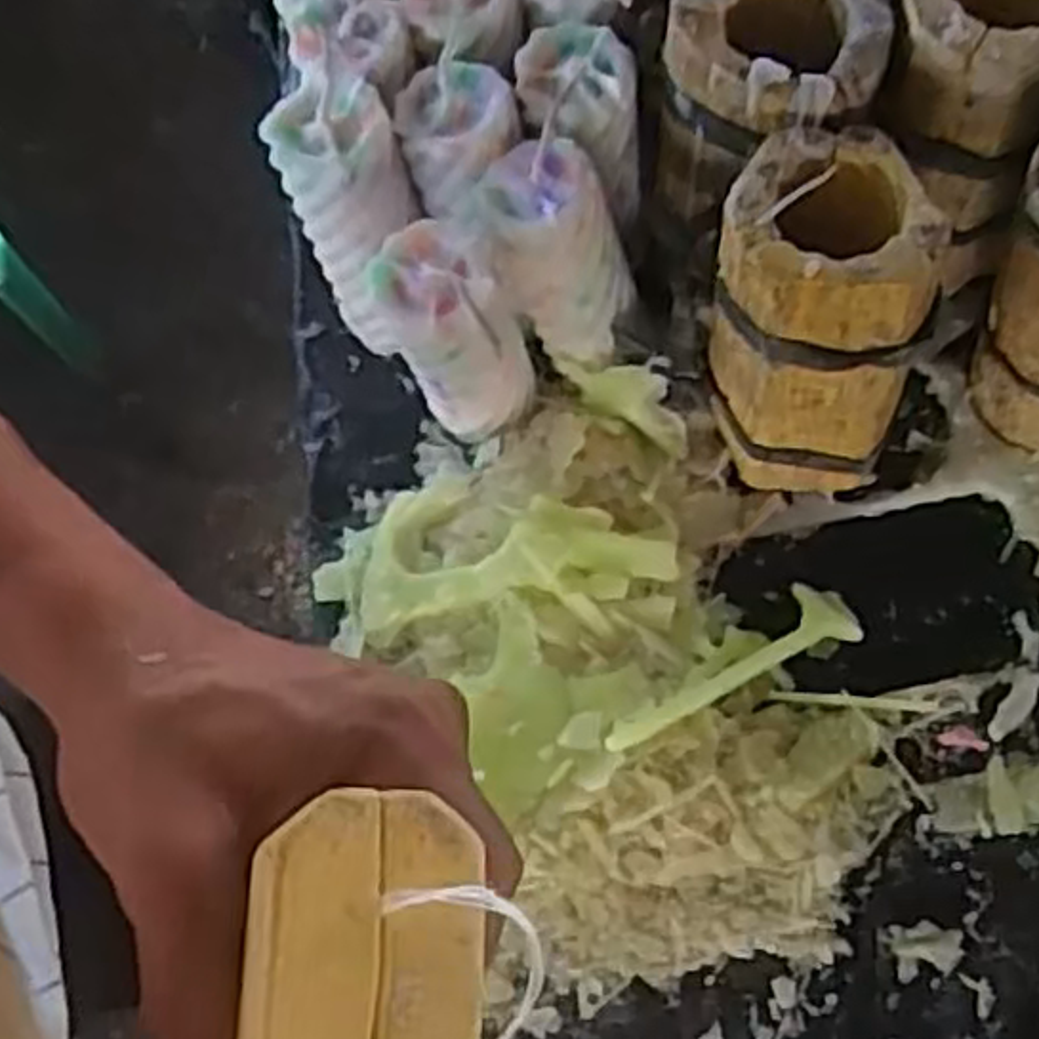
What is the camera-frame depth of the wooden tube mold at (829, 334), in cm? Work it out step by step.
Opposite edges: (847, 126), (808, 493)
True span parallel to the image plane ≈ 16.5 cm
Span in pixels = √((847 − 808)² + (493 − 126)²) = 369 px
Focal length ≈ 1260 px
Distance from the camera = focal length × true span / span in pixels = 1260 × 16.5 / 369 = 56.3 cm
